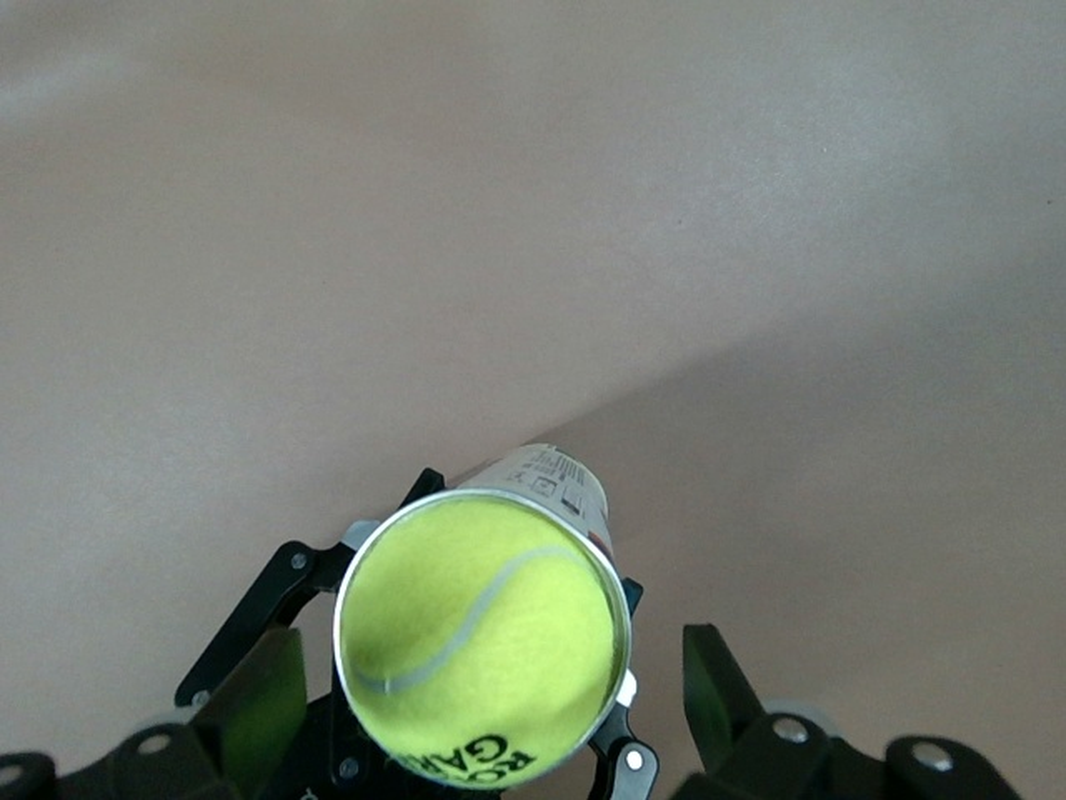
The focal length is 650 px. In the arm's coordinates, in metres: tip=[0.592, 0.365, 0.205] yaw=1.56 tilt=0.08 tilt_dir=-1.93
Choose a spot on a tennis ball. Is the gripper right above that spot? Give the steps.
Tennis ball: at (475, 632)
Going straight down, the gripper lands at: (494, 637)
Offset right in the picture ~ -0.003 m
Offset up in the picture ~ 0.007 m
Picture right, in the arm's axes = (cos(yaw), sin(yaw)) = (cos(1.56), sin(1.56)) = (0.011, 1.000)
Picture up, in the arm's axes = (-sin(yaw), cos(yaw)) = (-1.000, 0.011)
Move = offset right * picture right + offset up * picture up = -0.003 * (0.011, 1.000) + 0.007 * (-1.000, 0.011) = (-0.007, -0.003) m
Goal = tip + move = (0.592, 0.365) + (-0.007, -0.003) = (0.585, 0.362) m
Length of the move = sqrt((-0.007)**2 + (-0.003)**2) = 0.008 m
Lined up (within 0.02 m)? 0.008 < 0.02, so yes
